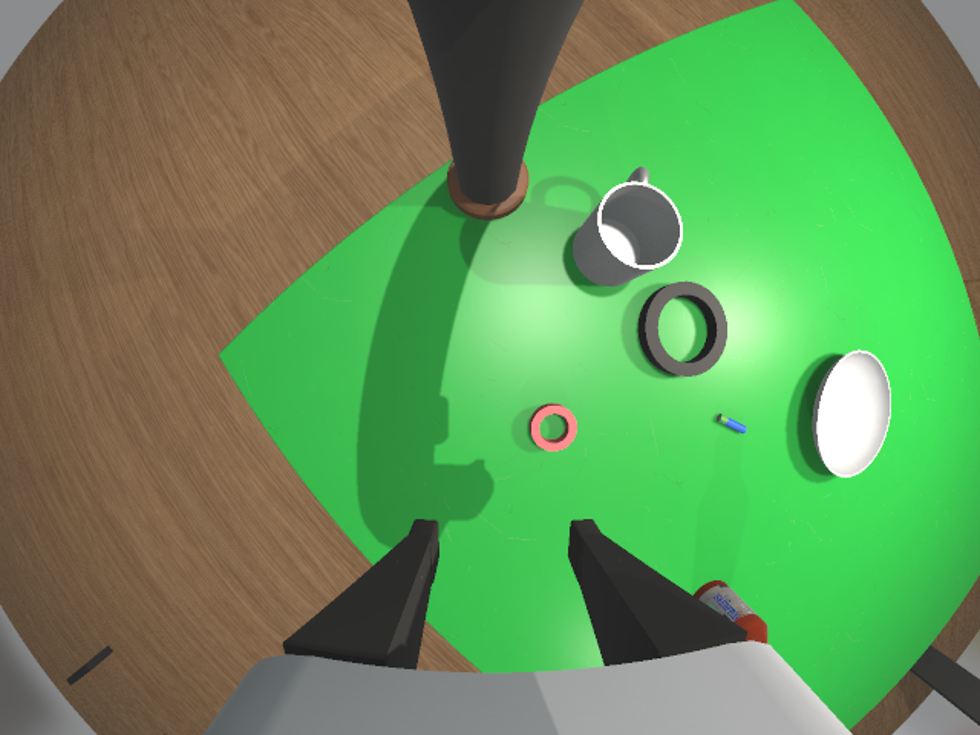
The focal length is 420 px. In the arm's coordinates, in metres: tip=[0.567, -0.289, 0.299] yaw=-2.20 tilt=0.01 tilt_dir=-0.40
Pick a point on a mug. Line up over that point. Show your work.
Mug: at (630, 231)
Going straight down, the gripper lands at: (492, 415)
Offset right in the image ≈ 0.153 m
Offset up in the image ≈ 0.208 m
Image right, in the arm's axes = (cos(yaw), sin(yaw)) = (cos(-2.20), sin(-2.20)) = (-0.589, -0.808)
Image up, in the arm's axes = (-sin(yaw), cos(yaw)) = (0.808, -0.589)
Move = offset right × image right + offset up × image up = 0.153 × (-0.589, -0.808) + 0.208 × (0.808, -0.589) = (0.078, -0.246) m
Goal = tip + move = (0.567, -0.289) + (0.078, -0.246) = (0.645, -0.535) m
Length of the move = √(0.078² + (-0.246)²) = 0.258 m
Lined up already (within 0.02 m)? 0.258 ≥ 0.02, so no
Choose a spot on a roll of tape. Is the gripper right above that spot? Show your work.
Roll of tape: at (564, 437)
Going straight down, the gripper lands at: (492, 415)
Offset right in the image ≈ 0.077 m
Offset up in the image ≈ -0.021 m
Image right, in the arm's axes = (cos(yaw), sin(yaw)) = (cos(-2.20), sin(-2.20)) = (-0.589, -0.808)
Image up, in the arm's axes = (-sin(yaw), cos(yaw)) = (0.808, -0.589)
Move = offset right × image right + offset up × image up = 0.077 × (-0.589, -0.808) + (-0.021) × (0.808, -0.589) = (-0.062, -0.050) m
Goal = tip + move = (0.567, -0.289) + (-0.062, -0.050) = (0.505, -0.339) m
Length of the move = √((-0.062)² + (-0.050)²) = 0.080 m
Lined up (within 0.02 m)? 0.080 ≥ 0.02, so no
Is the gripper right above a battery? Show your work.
Battery: at (731, 423)
Going straight down, the gripper lands at: (492, 415)
Offset right in the image ≈ 0.287 m
Offset up in the image ≈ -0.011 m
Image right, in the arm's axes = (cos(yaw), sin(yaw)) = (cos(-2.20), sin(-2.20)) = (-0.589, -0.808)
Image up, in the arm's axes = (-sin(yaw), cos(yaw)) = (0.808, -0.589)
Move = offset right × image right + offset up × image up = 0.287 × (-0.589, -0.808) + (-0.011) × (0.808, -0.589) = (-0.178, -0.225) m
Goal = tip + move = (0.567, -0.289) + (-0.178, -0.225) = (0.389, -0.514) m
Length of the move = √((-0.178)² + (-0.225)²) = 0.287 m
Lined up (within 0.02 m)? 0.287 ≥ 0.02, so no
